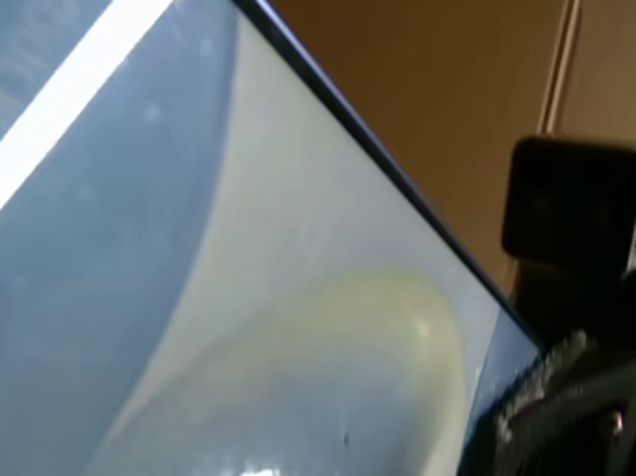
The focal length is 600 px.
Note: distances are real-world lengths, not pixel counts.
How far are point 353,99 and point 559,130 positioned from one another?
1.012ft

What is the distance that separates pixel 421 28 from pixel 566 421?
0.793m

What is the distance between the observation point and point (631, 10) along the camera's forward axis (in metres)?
0.801

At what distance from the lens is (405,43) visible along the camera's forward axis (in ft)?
2.851

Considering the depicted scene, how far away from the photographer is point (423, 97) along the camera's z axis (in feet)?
2.924

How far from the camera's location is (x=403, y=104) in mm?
901

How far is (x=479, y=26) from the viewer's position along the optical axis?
0.843m

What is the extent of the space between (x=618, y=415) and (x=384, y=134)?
2.580ft

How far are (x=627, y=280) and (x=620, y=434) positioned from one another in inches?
1.89

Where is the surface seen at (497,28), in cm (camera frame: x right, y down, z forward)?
(25.3, -29.4, 84.0)

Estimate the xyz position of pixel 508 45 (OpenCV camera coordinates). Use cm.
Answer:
(27.1, -27.3, 84.5)

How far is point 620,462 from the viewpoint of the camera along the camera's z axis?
0.165 meters

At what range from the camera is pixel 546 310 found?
0.197 metres

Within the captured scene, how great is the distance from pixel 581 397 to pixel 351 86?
800 mm

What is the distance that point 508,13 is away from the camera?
830mm

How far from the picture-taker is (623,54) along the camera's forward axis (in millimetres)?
823

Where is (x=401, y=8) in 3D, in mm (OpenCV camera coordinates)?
(119, -324, 852)
